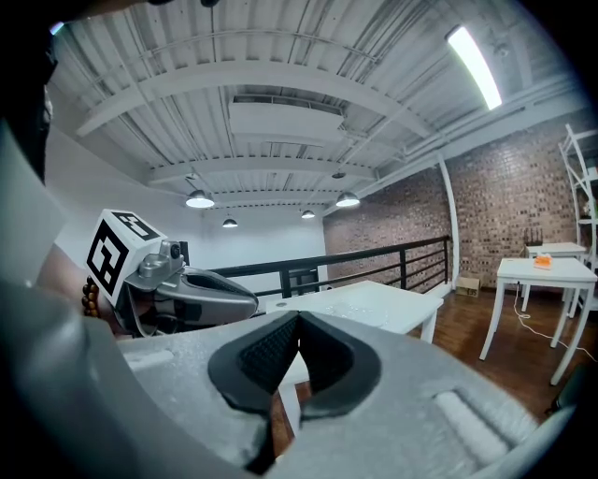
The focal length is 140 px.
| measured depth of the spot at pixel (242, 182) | 3.799 meters |
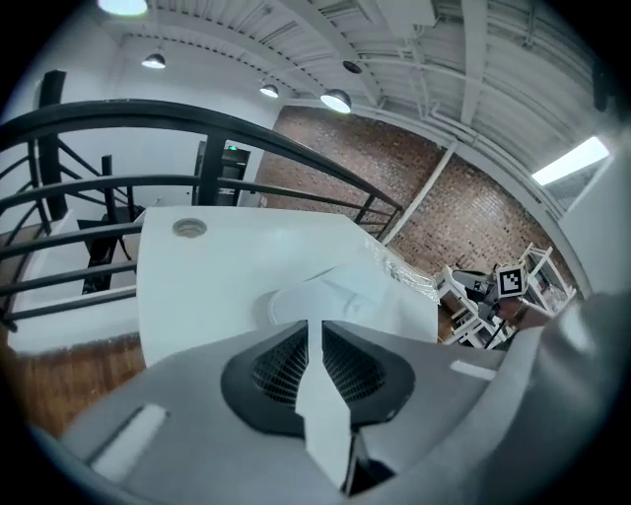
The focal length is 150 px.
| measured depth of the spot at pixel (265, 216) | 0.406 meters |
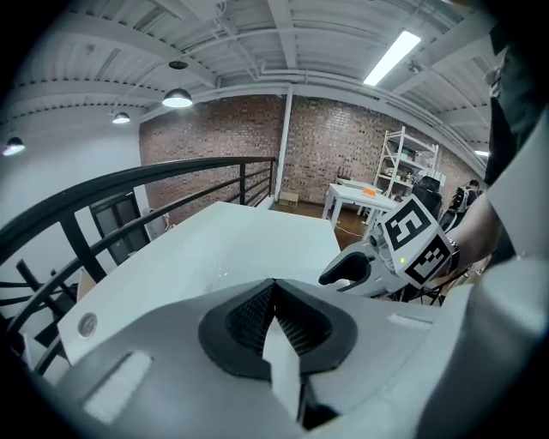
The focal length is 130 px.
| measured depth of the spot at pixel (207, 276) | 0.277 meters |
